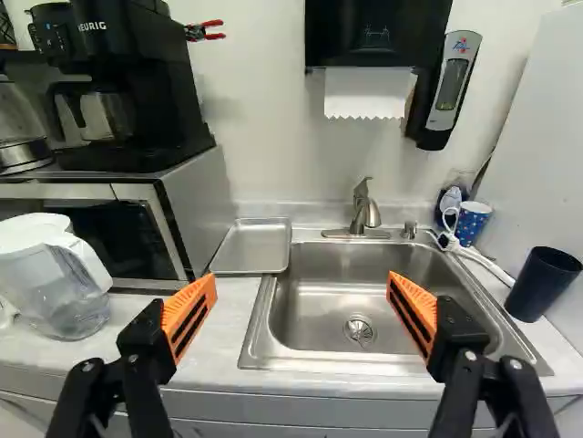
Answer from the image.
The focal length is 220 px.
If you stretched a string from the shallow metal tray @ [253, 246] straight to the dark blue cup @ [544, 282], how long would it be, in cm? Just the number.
74.3
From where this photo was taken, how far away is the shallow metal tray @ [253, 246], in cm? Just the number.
75.5
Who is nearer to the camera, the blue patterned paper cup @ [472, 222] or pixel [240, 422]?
pixel [240, 422]
